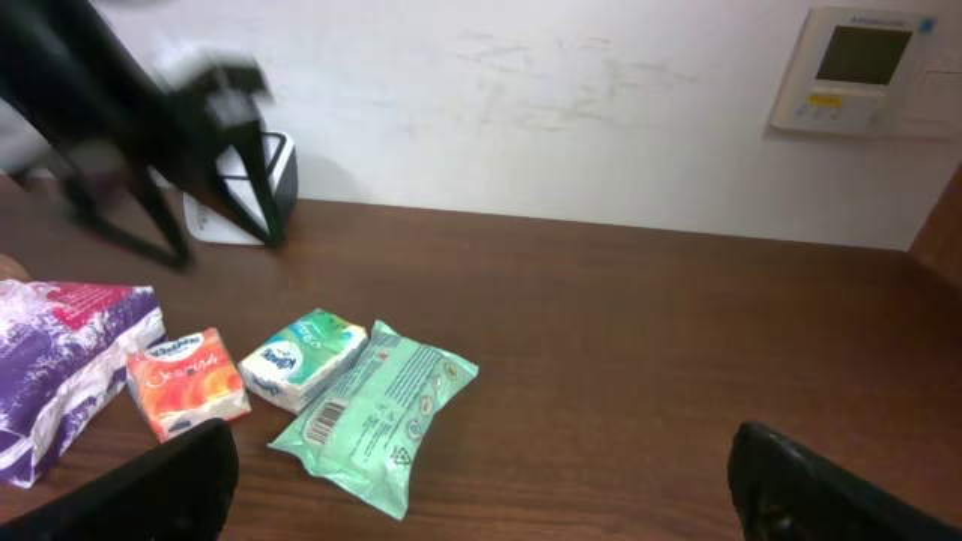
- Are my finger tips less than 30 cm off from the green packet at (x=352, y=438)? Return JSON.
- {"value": true}
